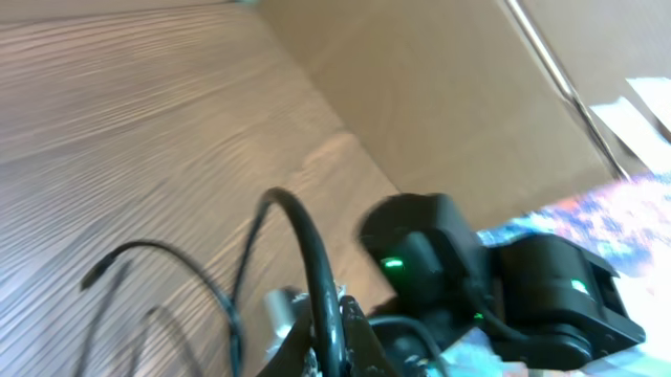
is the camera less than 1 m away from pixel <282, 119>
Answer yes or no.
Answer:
yes
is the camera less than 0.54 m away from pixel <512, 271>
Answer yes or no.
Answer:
yes
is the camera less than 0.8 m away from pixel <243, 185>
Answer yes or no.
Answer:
yes
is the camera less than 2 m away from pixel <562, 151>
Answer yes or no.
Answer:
yes
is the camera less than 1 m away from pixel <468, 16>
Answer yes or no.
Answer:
yes
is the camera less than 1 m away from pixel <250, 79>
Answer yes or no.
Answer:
yes
